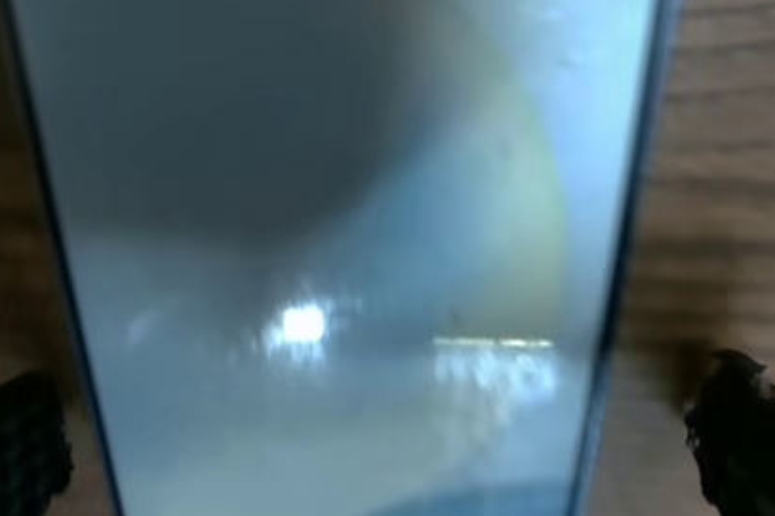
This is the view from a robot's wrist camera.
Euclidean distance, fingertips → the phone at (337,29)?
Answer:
2.2 inches
